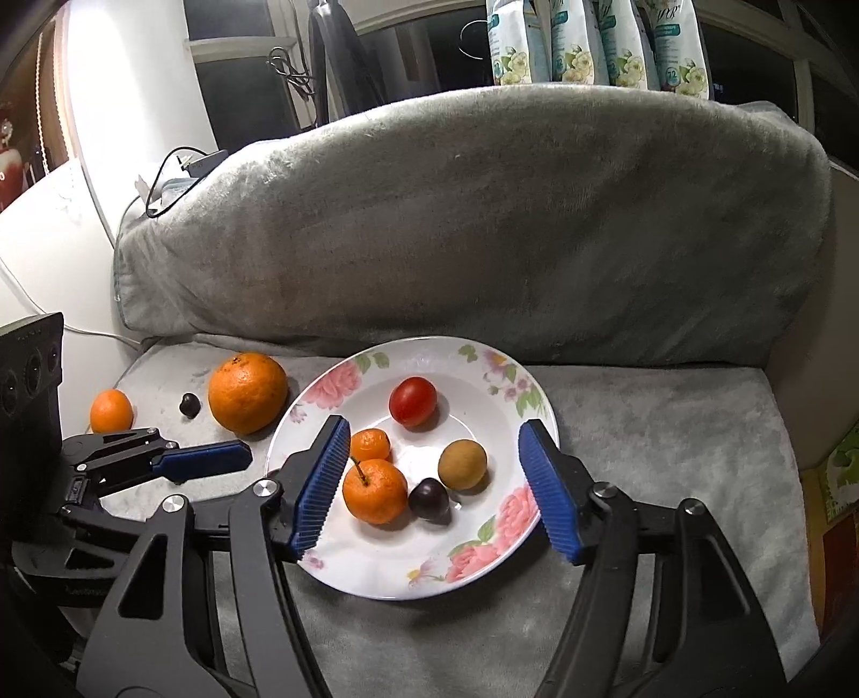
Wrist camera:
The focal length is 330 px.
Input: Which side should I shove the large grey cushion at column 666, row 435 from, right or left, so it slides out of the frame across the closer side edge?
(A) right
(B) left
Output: (B) left
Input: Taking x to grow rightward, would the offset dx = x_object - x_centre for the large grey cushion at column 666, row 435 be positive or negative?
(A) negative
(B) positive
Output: (B) positive
